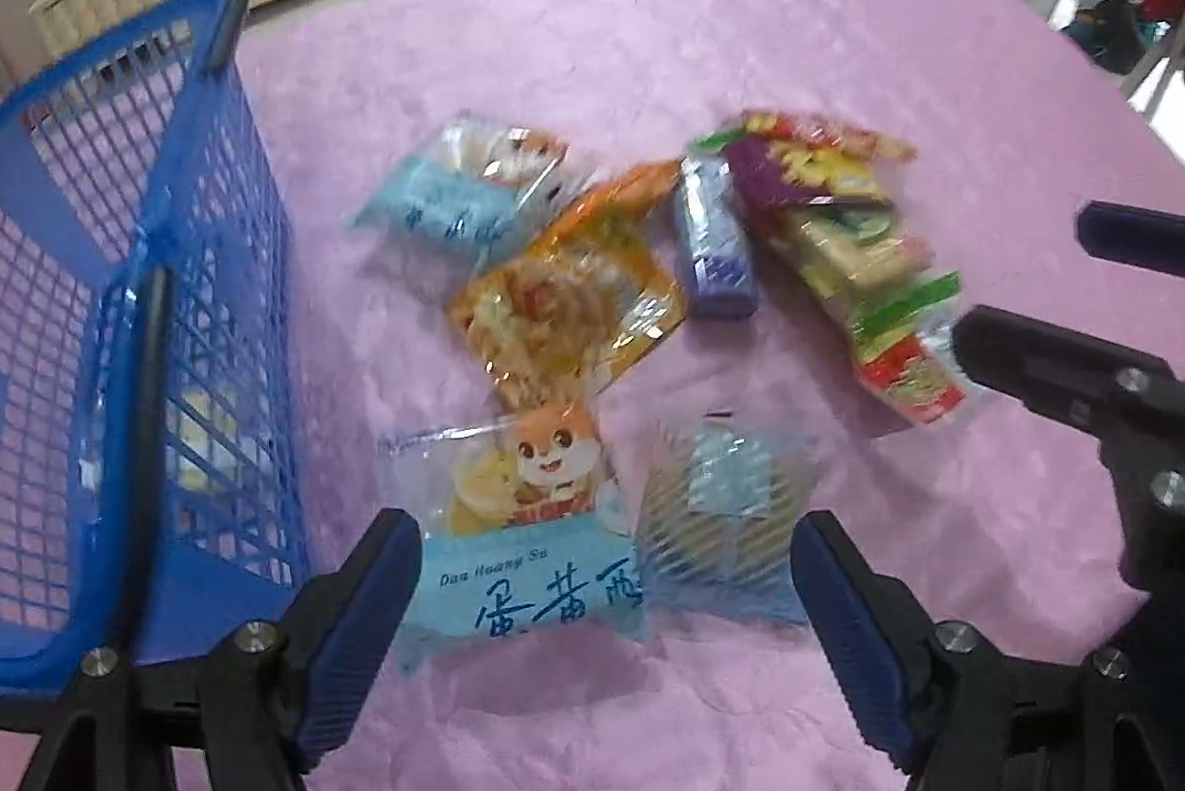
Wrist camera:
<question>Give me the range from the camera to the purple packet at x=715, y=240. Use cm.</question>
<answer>22.9 centimetres</answer>
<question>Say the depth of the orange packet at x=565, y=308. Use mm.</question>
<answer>216 millimetres</answer>
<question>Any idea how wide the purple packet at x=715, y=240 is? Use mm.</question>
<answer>29 millimetres</answer>
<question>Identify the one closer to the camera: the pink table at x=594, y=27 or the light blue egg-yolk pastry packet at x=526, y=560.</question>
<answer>the light blue egg-yolk pastry packet</answer>
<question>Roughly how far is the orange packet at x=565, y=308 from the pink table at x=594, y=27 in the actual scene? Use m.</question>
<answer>0.228 metres</answer>
